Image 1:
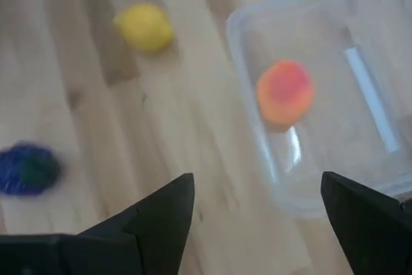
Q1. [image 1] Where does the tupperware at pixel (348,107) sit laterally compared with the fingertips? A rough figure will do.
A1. 0.10 metres to the right to line up with the tupperware at pixel (348,107).

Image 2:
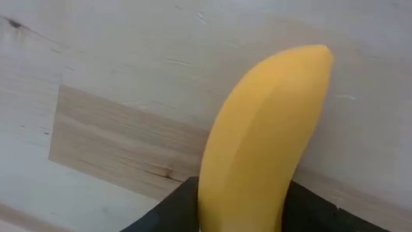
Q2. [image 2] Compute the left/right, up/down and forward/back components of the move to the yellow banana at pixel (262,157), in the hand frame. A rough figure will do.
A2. I'd say 0.01 metres to the right, 0.02 metres up and 0.02 metres back.

